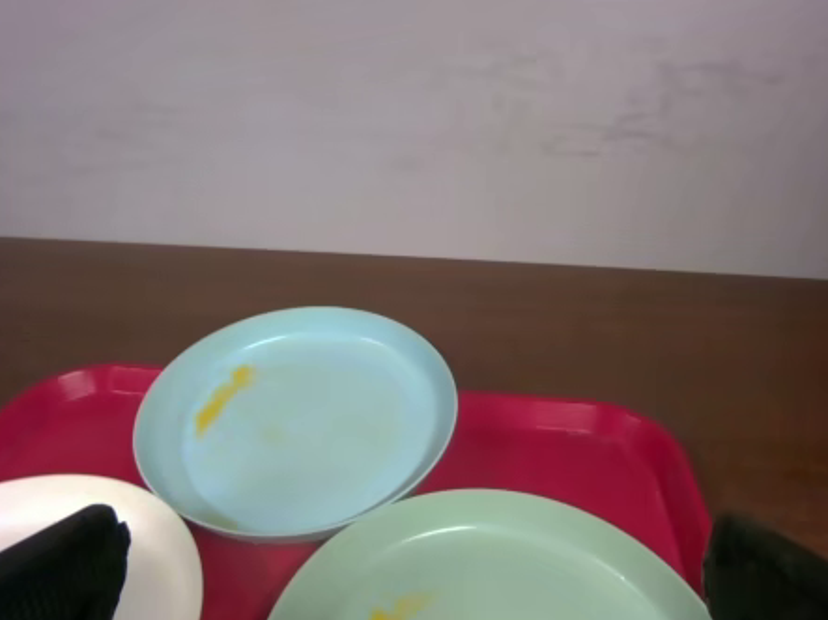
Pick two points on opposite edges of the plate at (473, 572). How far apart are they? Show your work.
Physical size ~ 16.5 cm
Edge pixels: (299, 573), (673, 573)
Apparent size = 673 - 299 = 374 px
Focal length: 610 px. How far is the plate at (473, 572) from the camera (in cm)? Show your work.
Depth = focal length * physical size / apparent size = 610 * 16.5 / 374 = 26.9 cm
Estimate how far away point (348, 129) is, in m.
0.573
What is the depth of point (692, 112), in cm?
52.7
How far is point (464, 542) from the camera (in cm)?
29.4
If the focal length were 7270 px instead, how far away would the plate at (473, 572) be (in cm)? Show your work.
Depth = focal length * physical size / apparent size = 7270 * 16.5 / 374 = 320.7 cm
